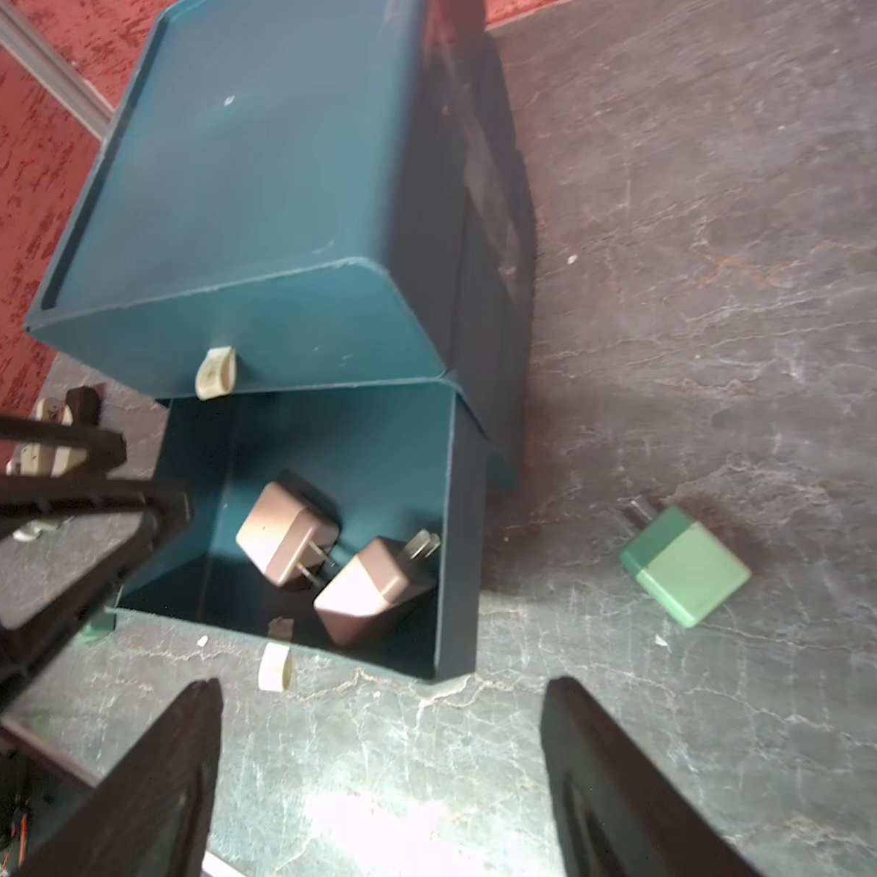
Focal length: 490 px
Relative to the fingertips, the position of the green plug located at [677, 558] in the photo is higher.
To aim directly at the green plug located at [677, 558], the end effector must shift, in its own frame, down.
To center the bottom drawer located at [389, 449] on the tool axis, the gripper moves 7 millimeters right and 50 millimeters down.
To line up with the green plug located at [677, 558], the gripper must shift right.
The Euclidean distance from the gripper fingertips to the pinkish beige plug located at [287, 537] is 178 millimeters.
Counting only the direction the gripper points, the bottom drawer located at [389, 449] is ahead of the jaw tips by 190 millimeters.
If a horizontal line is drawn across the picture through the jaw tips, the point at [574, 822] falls below it.
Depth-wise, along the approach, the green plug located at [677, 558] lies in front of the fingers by 136 millimeters.
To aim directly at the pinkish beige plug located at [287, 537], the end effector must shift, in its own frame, down.
